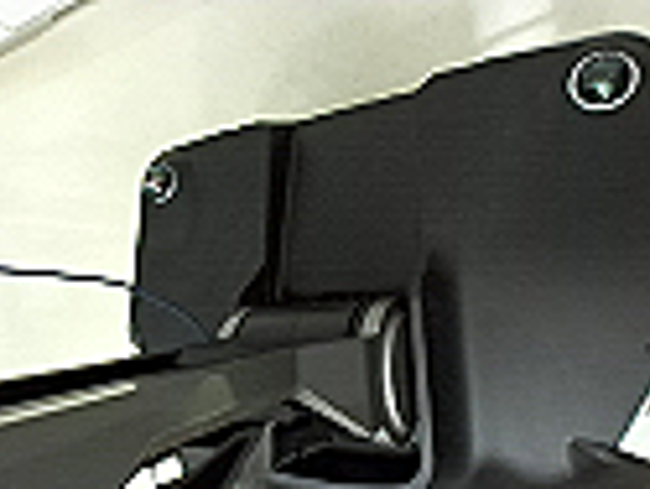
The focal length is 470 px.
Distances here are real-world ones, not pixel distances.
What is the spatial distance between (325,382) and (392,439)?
94mm

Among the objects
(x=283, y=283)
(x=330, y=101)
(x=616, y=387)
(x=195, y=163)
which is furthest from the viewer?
(x=330, y=101)

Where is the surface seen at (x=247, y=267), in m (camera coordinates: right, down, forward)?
(-0.091, 0.027, 0.559)

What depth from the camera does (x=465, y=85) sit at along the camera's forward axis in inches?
17.67

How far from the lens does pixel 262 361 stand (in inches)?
11.51

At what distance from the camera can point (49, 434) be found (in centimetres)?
17.7

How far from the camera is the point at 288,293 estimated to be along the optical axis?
1.825 ft

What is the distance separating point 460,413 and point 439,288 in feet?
0.36

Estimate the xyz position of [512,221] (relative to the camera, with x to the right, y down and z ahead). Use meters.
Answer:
(0.168, -0.021, 0.410)

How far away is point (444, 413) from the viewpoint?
1.311ft

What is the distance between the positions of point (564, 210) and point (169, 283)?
0.48 m

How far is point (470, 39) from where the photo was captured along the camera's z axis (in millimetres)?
731

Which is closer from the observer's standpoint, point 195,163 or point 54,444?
point 54,444

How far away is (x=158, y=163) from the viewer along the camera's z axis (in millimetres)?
661

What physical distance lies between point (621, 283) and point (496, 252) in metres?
0.10

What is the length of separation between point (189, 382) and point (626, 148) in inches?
14.90

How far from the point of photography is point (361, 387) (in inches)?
14.12

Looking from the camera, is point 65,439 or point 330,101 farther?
point 330,101

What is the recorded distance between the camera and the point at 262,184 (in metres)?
0.57

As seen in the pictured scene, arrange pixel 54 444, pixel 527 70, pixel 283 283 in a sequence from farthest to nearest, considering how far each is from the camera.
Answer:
pixel 283 283 → pixel 527 70 → pixel 54 444

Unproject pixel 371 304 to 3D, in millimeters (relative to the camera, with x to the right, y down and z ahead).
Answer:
(40, 50, 393)

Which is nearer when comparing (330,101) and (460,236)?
(460,236)

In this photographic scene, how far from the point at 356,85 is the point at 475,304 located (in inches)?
21.19
